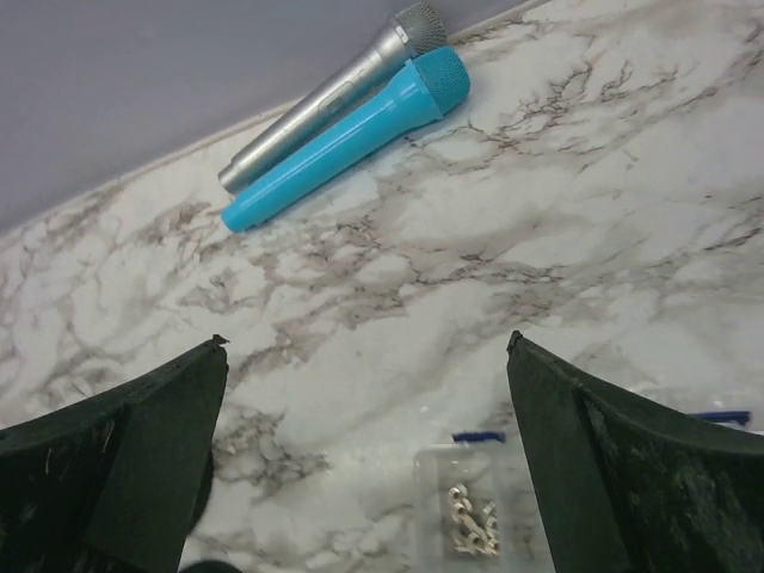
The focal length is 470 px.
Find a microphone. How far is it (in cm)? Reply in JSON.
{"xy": [431, 84], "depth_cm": 34.4}
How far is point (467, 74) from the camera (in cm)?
35.1
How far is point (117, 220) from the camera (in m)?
0.511
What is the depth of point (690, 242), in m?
0.285
